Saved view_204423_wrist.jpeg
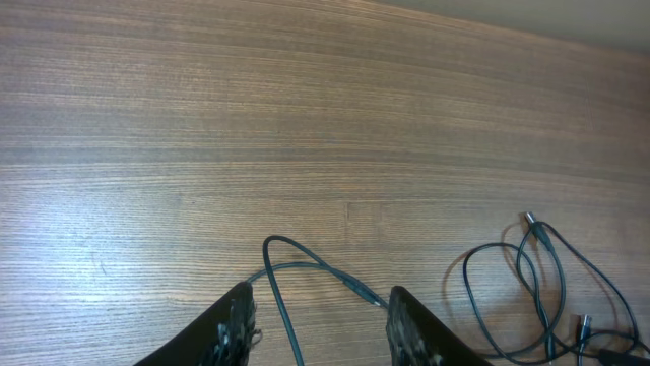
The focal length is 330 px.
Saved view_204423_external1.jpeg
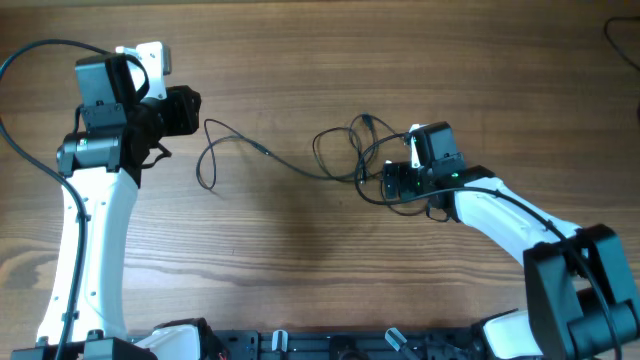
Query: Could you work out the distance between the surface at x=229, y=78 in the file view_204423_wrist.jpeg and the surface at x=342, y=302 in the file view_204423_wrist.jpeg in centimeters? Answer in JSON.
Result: {"answer_cm": 26.3}
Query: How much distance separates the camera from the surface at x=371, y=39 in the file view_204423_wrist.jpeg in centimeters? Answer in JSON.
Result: {"answer_cm": 42.3}
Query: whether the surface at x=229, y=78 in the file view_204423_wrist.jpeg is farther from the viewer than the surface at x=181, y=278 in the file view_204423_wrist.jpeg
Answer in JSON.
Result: {"answer": true}
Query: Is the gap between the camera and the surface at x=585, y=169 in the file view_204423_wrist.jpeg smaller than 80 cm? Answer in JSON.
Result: {"answer": true}
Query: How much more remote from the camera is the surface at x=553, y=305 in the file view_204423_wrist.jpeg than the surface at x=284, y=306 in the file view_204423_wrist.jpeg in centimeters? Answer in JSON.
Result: {"answer_cm": 6.8}
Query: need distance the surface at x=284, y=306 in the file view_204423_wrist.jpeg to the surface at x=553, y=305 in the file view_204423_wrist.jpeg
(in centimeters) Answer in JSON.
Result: {"answer_cm": 30.5}
